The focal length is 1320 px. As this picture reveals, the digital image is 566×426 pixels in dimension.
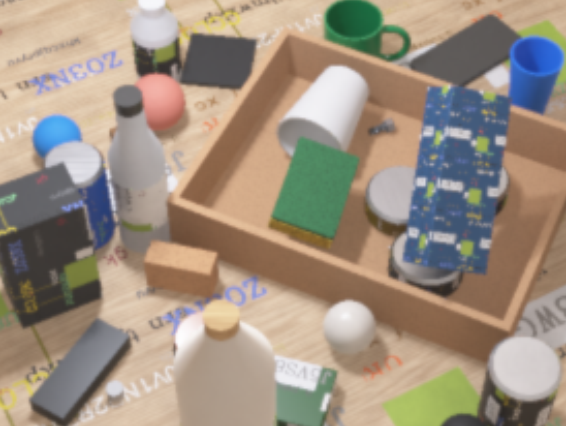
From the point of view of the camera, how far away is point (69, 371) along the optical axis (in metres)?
1.389

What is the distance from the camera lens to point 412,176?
1.525 meters

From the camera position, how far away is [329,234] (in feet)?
4.735

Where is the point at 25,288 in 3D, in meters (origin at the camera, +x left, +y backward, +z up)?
(0.265, -1.395, -0.078)

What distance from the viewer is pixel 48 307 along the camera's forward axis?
4.715 ft

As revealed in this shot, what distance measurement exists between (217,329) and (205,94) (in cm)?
62.5

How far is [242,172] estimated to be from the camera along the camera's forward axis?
1.574 m

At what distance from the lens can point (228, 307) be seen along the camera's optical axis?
1092mm

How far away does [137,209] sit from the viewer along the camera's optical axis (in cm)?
144.3

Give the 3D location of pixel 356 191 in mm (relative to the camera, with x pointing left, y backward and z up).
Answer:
(-87, -1556, 26)

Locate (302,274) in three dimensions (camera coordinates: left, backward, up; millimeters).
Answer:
(-22, -1446, -67)

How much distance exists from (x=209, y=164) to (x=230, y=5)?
320mm

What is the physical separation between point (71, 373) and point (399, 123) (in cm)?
51.1

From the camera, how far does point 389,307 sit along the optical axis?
141.9cm

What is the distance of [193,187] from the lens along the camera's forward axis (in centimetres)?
149.3
